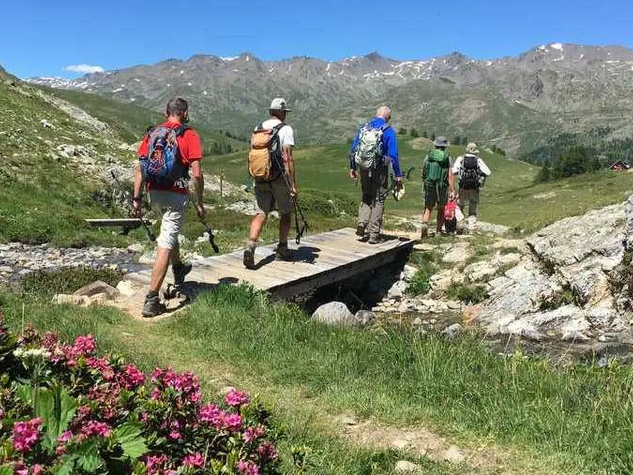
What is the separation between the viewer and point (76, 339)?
11.7 ft

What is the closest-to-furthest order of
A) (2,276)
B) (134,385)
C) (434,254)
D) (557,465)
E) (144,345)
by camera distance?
1. (134,385)
2. (557,465)
3. (144,345)
4. (2,276)
5. (434,254)

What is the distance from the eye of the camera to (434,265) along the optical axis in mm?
15412

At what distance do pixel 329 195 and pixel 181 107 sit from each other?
34111mm

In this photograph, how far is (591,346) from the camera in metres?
8.88

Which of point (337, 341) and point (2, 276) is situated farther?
point (2, 276)

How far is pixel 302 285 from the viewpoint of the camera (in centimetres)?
1116

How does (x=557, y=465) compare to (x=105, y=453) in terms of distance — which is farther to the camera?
(x=557, y=465)

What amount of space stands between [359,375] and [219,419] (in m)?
3.30

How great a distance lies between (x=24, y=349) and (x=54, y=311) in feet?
16.1

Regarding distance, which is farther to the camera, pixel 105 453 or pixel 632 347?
pixel 632 347

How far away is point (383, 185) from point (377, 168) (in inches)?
18.4

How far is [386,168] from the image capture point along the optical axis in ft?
43.4

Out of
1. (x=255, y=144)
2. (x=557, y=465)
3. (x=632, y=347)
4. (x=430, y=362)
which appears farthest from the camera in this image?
(x=255, y=144)

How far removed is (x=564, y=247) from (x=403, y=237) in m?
4.48

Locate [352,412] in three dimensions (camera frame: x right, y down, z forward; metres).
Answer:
(0.33, 1.63, 5.38)

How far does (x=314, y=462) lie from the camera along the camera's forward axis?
4.11 m

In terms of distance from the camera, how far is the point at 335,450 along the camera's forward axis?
4459 millimetres

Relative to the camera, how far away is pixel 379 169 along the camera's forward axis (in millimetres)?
13189

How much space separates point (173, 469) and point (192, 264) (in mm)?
9238

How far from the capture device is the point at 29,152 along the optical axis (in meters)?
25.8

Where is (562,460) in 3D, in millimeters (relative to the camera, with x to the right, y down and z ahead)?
(1876, 1700, 4432)

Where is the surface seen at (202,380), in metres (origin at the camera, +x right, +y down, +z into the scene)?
(-1.19, 1.49, 6.01)
